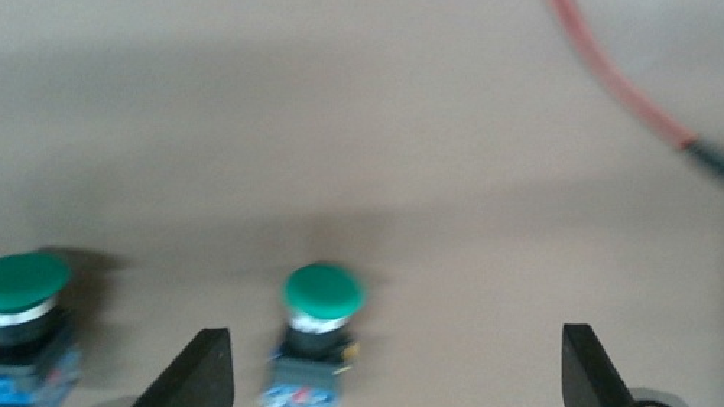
<question>how far left-right is the green-capped button at (12, 283) relative to the hand</question>
<answer>Left by 18.3 centimetres</answer>
<question>Along the gripper's pointing direction, would the green-capped button at (12, 283) lie beyond a 6 centimetres advance? Return a boolean.</question>
<answer>True</answer>
